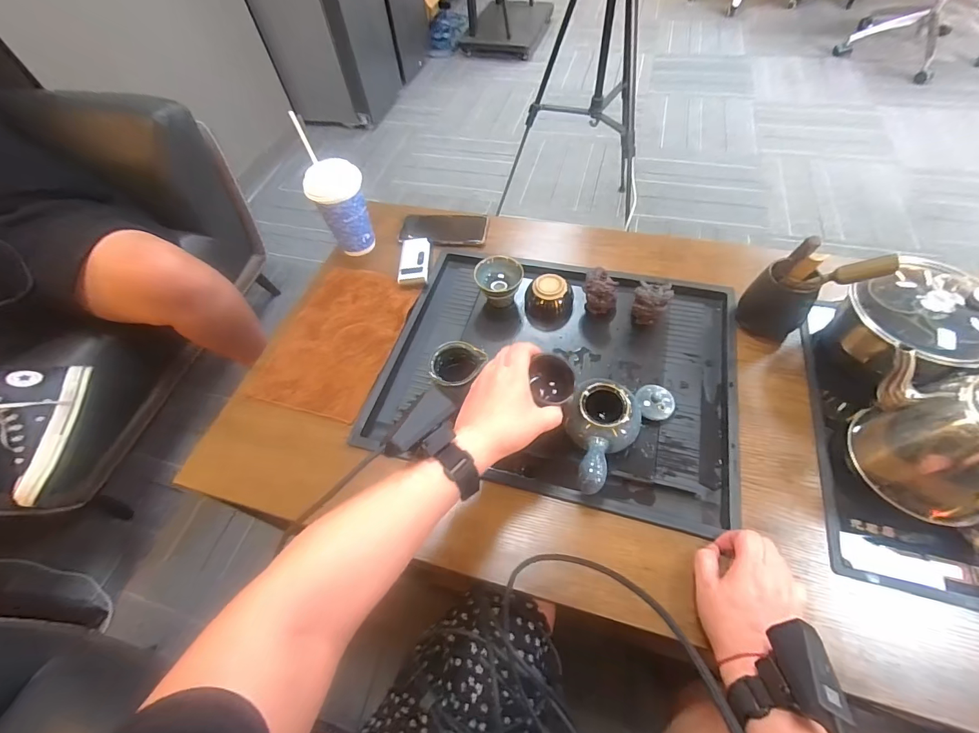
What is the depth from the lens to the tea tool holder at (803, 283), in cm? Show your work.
Edges: (758, 337), (892, 254)
Real size across the line of sight ~ 20.4 cm
Apparent size = sqrt((892 - 758)**2 + (337 - 254)**2) = 158 px
Focal length ~ 420 px
Depth = focal length * real size / apparent size = 420 * 20.4 / 158 = 54.2 cm
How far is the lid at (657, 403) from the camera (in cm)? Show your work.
Edges: (637, 403), (675, 403)
Real size across the line of sight ~ 5.0 cm
Apparent size = 675 - 637 = 38 px
Depth = focal length * real size / apparent size = 420 * 5.0 / 38 = 55.3 cm
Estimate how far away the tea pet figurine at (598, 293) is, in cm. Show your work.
Edges: (600, 268), (600, 319)
Real size across the line of sight ~ 7.6 cm
Apparent size = 319 - 268 = 51 px
Depth = focal length * real size / apparent size = 420 * 7.6 / 51 = 62.6 cm
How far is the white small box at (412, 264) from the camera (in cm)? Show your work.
Edges: (417, 238), (411, 285)
Real size across the line of sight ~ 8.0 cm
Apparent size = sqrt((417 - 411)**2 + (285 - 238)**2) = 47 px
Depth = focal length * real size / apparent size = 420 * 8.0 / 47 = 71.5 cm
